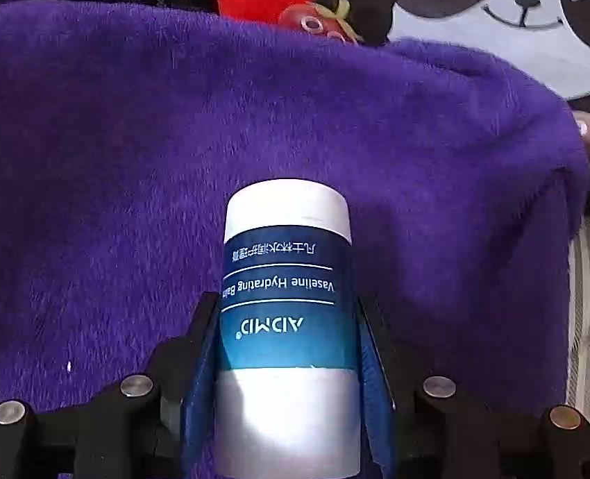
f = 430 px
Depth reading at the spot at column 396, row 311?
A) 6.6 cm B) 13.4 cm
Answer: B
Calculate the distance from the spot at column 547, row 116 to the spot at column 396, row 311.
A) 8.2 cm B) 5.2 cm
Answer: A
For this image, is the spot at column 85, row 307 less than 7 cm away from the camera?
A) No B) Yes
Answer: A
